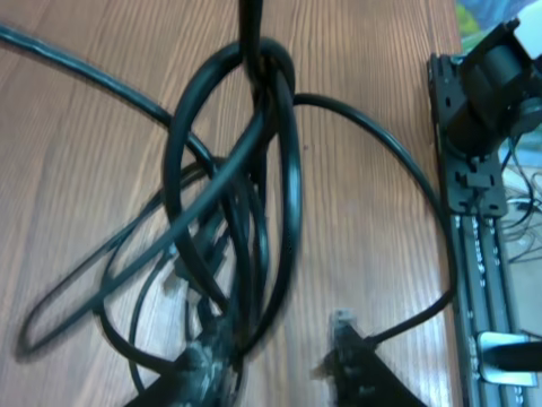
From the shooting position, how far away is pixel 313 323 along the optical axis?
1.248ft

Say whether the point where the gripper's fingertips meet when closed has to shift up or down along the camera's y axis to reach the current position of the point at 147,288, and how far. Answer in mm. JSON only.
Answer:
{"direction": "down", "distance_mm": 56}

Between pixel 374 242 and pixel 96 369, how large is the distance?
316 millimetres

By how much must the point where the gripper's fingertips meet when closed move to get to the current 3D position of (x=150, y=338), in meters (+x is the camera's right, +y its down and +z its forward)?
(-0.123, 0.102, 0.277)

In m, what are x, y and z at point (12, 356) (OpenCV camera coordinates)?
(-0.251, 0.149, 0.364)

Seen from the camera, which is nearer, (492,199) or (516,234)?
(492,199)

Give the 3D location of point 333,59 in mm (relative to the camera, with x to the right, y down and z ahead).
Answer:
(92, -211, 533)

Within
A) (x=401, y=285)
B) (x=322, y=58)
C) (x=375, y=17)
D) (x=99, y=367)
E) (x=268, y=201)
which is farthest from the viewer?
(x=375, y=17)

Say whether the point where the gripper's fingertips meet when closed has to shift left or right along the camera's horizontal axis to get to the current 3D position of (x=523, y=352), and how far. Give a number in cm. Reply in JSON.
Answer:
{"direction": "right", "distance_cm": 21.4}

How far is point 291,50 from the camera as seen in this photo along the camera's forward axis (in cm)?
53.9

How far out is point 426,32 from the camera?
0.562 m

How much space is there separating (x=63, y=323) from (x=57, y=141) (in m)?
0.226

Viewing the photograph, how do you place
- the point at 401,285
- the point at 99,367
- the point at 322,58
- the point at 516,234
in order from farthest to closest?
the point at 516,234, the point at 322,58, the point at 401,285, the point at 99,367

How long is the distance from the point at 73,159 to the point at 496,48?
0.473 meters

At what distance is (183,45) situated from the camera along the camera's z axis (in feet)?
1.766

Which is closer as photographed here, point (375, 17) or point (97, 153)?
point (97, 153)

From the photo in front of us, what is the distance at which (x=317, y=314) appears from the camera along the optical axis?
0.384 meters

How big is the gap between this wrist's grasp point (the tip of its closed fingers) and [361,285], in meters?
0.322

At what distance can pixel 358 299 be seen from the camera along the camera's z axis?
392mm

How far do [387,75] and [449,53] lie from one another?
0.114m

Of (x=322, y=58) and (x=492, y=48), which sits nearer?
(x=492, y=48)

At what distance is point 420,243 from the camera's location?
41.9 centimetres

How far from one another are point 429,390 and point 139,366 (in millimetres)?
287

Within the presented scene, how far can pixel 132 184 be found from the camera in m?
0.443

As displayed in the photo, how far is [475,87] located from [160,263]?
36.8cm

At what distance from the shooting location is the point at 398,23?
0.569 meters

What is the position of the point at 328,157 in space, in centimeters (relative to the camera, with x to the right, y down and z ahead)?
(7.3, -5.8, 46.4)
